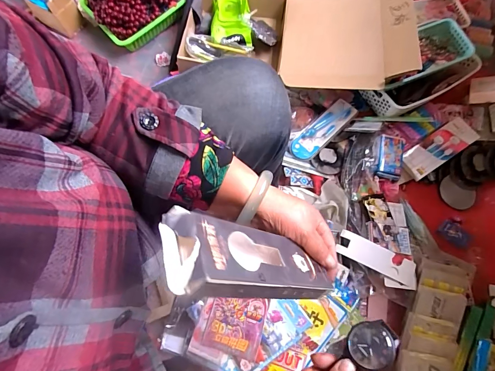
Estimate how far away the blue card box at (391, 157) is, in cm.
78.5
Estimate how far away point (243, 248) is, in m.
0.26
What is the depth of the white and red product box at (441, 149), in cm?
80.0
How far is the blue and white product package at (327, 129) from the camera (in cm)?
81.9
